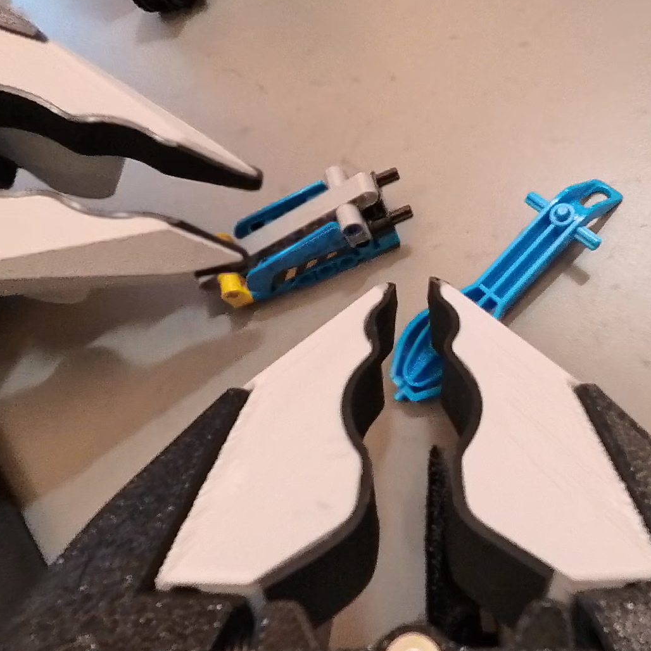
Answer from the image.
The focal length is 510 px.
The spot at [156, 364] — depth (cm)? 20.1 cm
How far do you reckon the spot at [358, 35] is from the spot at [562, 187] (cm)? 11.6 cm
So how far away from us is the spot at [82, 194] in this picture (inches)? 8.0 in
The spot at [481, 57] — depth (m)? 0.196 m
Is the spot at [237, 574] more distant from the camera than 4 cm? Yes
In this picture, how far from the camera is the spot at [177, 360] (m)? 0.198 m
